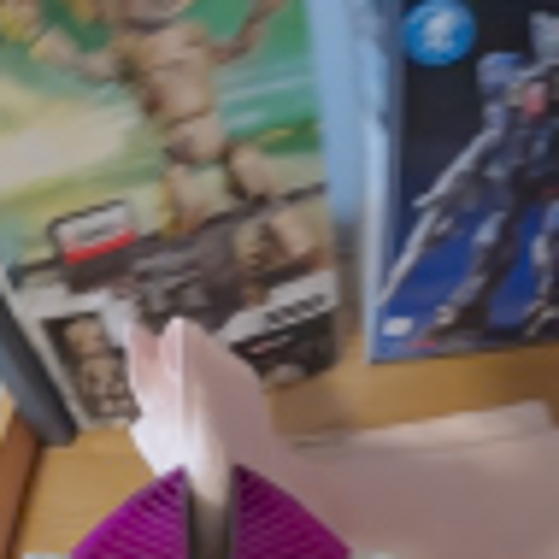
**Checking: how far is the spot at pixel (408, 350) from my camera right now?**
14.5 inches

**what is distance between the spot at pixel (420, 520) and the spot at pixel (355, 361)**
5.5 inches

**Tell me how far into the scene the spot at pixel (355, 361) sits, measured from the camera.**
15.1 inches

**Is the spot at pixel (420, 520) or is the spot at pixel (550, 91) the farther one from the camera?**
The spot at pixel (420, 520)

**Estimate the distance from the camera to the spot at pixel (255, 273).**
12.1 inches

**what is distance between the spot at pixel (550, 91) and the spot at pixel (408, 350)**
8.2 inches

**Say which is more distant from the camera: the spot at pixel (508, 355) or the spot at pixel (179, 238).**
The spot at pixel (508, 355)

